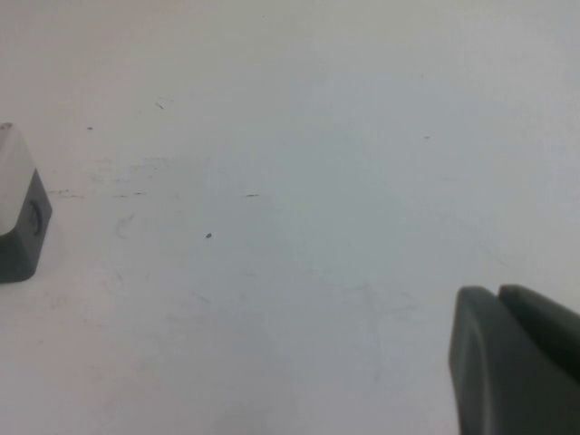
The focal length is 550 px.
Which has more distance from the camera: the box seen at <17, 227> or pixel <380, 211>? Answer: Pixel <380, 211>
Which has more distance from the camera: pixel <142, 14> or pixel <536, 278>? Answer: Pixel <142, 14>
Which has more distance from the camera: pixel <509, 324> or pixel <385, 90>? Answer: Pixel <385, 90>
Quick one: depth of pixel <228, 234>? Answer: ~34.1 centimetres
